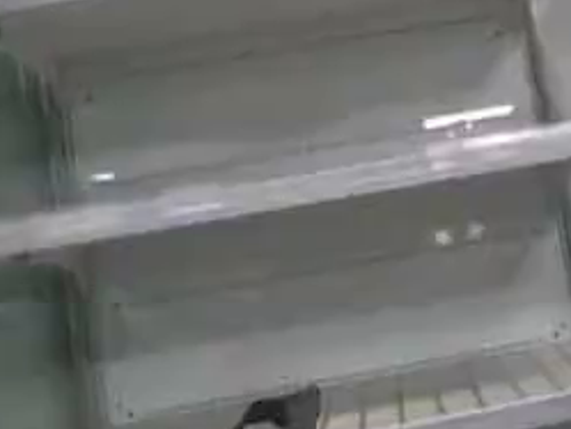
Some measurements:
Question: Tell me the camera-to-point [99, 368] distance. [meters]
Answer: 1.43

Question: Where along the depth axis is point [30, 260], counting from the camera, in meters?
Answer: 1.32

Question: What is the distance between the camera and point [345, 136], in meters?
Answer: 1.42

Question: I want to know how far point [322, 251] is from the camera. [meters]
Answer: 1.39

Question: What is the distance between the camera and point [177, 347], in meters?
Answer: 1.42

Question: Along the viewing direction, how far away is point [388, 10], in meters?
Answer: 1.37

